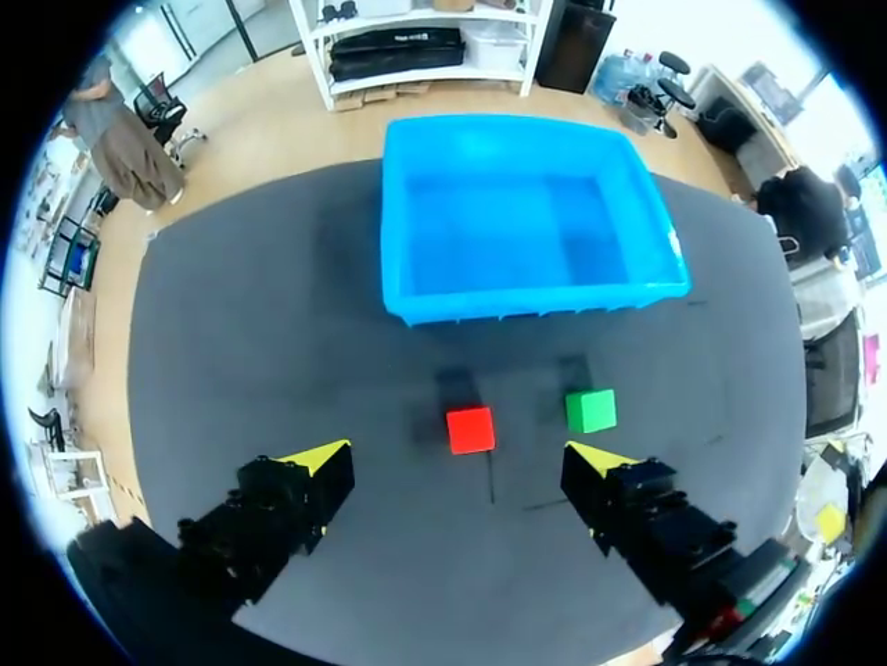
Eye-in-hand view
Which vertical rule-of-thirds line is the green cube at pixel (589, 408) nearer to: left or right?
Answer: right
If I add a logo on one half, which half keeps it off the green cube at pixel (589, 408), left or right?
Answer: left
